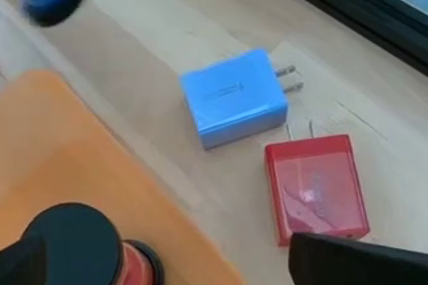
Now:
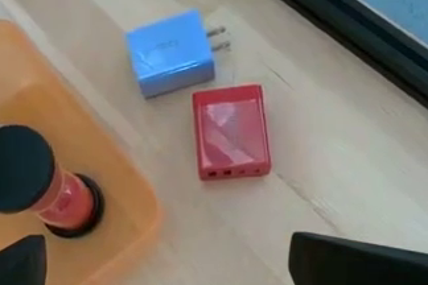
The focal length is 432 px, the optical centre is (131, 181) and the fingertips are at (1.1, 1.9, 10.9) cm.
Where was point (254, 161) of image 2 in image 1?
[348, 226]
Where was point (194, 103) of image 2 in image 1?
[268, 157]
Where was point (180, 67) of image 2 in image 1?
[249, 115]
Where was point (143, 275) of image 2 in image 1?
out of view
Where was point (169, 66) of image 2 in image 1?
[236, 114]
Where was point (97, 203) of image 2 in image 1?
[157, 275]
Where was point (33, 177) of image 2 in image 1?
[99, 271]
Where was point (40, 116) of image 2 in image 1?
[87, 176]
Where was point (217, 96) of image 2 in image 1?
[296, 149]
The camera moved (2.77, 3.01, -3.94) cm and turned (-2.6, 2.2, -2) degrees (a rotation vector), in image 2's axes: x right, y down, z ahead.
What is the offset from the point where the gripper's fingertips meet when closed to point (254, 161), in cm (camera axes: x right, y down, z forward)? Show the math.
Same point in image 1: (348, 226)
Lens distortion: small
Corrected for the turn = (348, 226) rotated by (2.6, -2.2, 2) degrees = (325, 213)
Shift in x = 325 - 254 = 71 px
Pixels from centre = 325 - 131 = 194 px
Depth = (focal length * move right - pixels from centre * move ahead) / shift = (432 * 2.77 - 194 * (-3.94)) / 71 = (1196.64 - (-764.36)) / 71 = 1961 / 71 = 27.6 cm
Right of the camera = (x - centre x) * depth / focal length = (254 - 131) * 27.6 / 432 = 7.9 cm
Down from the camera = (y - centre y) * depth / focal length = (161 - 181) * 27.6 / 432 = -1.3 cm
Offset = (right, down, depth) - fingertips = (7.9, -1.3, 27.6) - (1.1, 1.9, 10.9) = (6.8, -3.2, 16.7) cm
Is that point where the fingertips would close? no
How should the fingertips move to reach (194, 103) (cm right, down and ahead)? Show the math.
Same point in image 1: (268, 157)
Lens distortion: small
Corrected for the turn = (268, 157) rotated by (2.6, -2.2, 2) degrees = (251, 142)
Shift in x = 251 - 194 = 57 px
Pixels from centre = 251 - 131 = 120 px
Depth = (focal length * move right - pixels from centre * move ahead) / shift = (432 * 2.77 - 120 * (-3.94)) / 57 = (1196.64 - (-472.8)) / 57 = 1669.44 / 57 = 29.3 cm
Right of the camera = (x - centre x) * depth / focal length = (194 - 131) * 29.3 / 432 = 4.3 cm
Down from the camera = (y - centre y) * depth / focal length = (103 - 181) * 29.3 / 432 = -5.3 cm
Offset = (right, down, depth) - fingertips = (4.3, -5.3, 29.3) - (1.1, 1.9, 10.9) = (3.2, -7.2, 18.4) cm
Is that point where the fingertips would close? no
